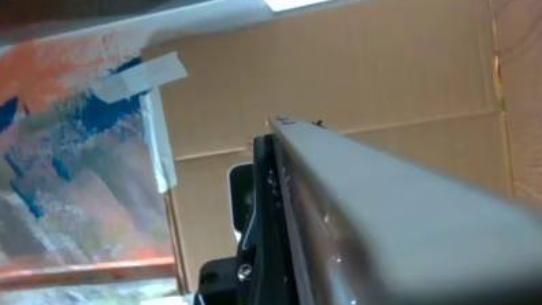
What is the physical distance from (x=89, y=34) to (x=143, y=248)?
0.42 m

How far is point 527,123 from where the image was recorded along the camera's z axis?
60.1cm

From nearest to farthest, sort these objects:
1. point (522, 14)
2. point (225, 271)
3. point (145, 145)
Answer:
point (225, 271)
point (522, 14)
point (145, 145)

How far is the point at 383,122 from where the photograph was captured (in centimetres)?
74.1

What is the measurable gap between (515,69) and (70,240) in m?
0.87

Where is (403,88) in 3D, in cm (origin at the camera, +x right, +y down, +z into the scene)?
(21.9, -10.5, 73.0)

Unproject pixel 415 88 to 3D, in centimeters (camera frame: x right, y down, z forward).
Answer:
(23.8, -10.5, 72.5)

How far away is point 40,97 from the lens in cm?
91.5

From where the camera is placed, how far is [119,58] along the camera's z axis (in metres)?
0.86

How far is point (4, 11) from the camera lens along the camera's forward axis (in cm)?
92.2

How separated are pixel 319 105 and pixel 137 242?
0.45 meters

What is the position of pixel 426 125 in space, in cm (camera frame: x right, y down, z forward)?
(25.6, -4.5, 72.4)

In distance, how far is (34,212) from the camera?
0.94 metres

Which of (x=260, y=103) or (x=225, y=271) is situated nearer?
(x=225, y=271)

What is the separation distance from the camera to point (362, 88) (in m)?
0.75

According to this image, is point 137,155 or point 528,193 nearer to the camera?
point 528,193

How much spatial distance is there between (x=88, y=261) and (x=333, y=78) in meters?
0.62

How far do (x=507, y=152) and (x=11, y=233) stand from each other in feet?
3.22

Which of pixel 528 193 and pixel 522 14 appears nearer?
pixel 522 14

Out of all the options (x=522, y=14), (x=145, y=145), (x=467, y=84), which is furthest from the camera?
(x=145, y=145)

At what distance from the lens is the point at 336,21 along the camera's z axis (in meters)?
0.76

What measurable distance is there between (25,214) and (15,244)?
0.238 feet

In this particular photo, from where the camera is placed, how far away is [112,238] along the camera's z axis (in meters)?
0.90
